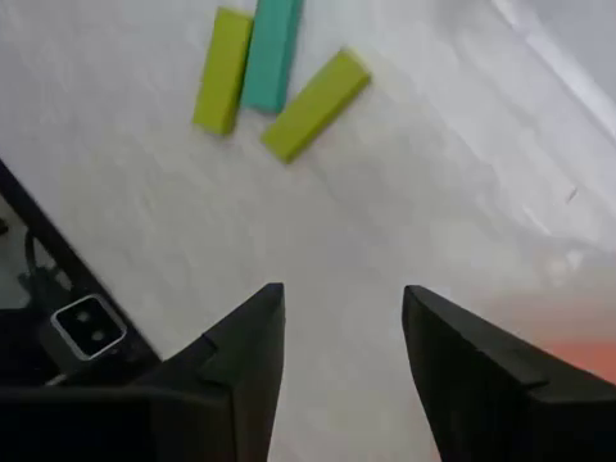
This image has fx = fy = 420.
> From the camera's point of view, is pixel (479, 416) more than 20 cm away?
no
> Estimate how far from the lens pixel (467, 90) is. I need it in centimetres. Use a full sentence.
Relative to the camera, pixel (467, 90) sits at a depth of 24.7 cm.
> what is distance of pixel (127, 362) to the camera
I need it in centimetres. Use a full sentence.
The estimated depth of pixel (127, 362) from the camera is 32.9 cm.
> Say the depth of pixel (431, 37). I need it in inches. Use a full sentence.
The camera is separated from pixel (431, 37) by 9.7 in.
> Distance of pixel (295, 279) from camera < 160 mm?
no
